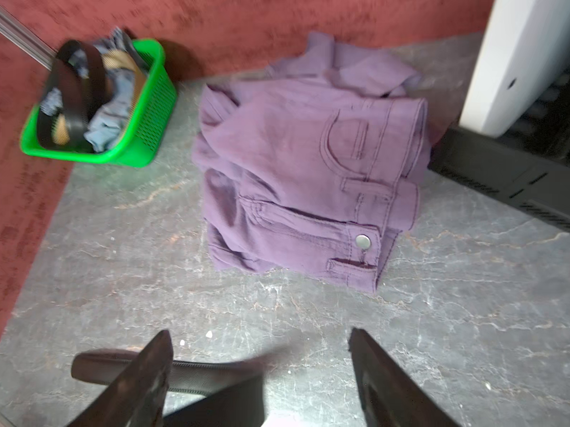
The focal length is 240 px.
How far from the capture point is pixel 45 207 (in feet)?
1.930

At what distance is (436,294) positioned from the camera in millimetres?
303

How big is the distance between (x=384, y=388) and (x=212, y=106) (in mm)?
473

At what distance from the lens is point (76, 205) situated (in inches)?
21.23

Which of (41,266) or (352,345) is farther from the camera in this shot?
(41,266)

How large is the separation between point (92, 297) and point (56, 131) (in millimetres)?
363

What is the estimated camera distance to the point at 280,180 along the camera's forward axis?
31.4 centimetres

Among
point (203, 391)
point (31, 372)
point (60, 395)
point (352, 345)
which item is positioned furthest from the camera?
point (31, 372)

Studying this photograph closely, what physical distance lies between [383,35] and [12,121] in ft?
2.754

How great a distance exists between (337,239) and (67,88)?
55.0 cm

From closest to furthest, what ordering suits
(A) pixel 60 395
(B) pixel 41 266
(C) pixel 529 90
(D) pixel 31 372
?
(C) pixel 529 90, (A) pixel 60 395, (D) pixel 31 372, (B) pixel 41 266

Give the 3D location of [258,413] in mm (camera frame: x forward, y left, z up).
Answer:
(296, 34, -230)

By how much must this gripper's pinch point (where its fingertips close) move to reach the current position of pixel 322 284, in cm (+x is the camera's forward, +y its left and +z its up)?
(24.3, -6.0, -4.1)

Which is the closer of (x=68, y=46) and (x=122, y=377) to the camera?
(x=122, y=377)

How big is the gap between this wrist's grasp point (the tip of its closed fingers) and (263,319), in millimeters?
266

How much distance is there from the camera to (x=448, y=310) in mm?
295

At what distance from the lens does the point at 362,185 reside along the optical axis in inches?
11.67

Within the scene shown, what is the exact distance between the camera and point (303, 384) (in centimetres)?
30.7

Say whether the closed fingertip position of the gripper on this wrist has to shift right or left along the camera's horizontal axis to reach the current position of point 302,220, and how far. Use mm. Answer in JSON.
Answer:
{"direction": "right", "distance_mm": 31}

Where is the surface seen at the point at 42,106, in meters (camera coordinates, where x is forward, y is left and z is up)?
(0.506, 0.579, 0.238)

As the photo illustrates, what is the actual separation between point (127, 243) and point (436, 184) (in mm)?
539

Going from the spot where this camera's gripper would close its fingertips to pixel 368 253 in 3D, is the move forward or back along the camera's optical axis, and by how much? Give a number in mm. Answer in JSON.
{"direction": "forward", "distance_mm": 206}

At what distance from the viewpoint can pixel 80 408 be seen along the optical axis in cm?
37.3

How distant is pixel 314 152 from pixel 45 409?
62.7cm

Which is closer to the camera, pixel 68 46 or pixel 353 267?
pixel 353 267

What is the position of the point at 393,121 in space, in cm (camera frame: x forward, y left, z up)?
(30.5, -12.8, 10.4)

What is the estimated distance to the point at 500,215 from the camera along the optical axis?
311 millimetres
